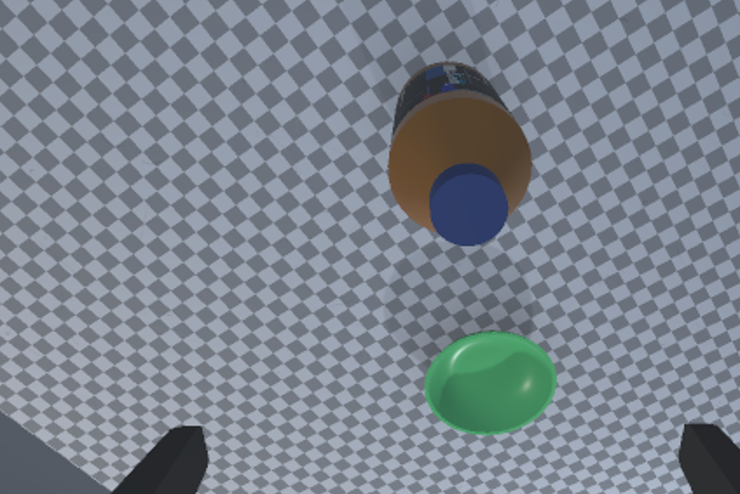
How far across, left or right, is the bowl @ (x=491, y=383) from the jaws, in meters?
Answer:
Estimate: 0.045 m to the right.
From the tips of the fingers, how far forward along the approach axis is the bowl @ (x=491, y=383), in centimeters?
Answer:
28.3 cm forward.
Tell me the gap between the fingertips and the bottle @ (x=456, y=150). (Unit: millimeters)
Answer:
Roughly 141 mm.
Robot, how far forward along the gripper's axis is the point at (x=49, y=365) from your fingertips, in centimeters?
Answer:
Roughly 27.4 cm.
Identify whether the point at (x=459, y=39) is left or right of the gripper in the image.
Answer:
Right.
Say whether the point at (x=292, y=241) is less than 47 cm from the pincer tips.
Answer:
yes
